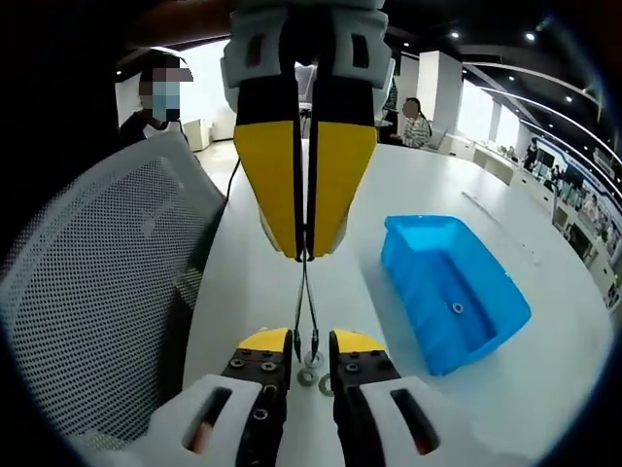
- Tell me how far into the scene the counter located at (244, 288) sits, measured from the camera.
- 19.4 cm
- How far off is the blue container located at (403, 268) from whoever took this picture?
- 17.9 cm
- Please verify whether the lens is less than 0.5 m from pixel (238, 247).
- Yes
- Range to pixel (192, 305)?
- 20.2 cm
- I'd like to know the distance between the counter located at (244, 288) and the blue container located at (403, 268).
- 15.6 cm
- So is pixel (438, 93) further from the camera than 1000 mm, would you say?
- Yes
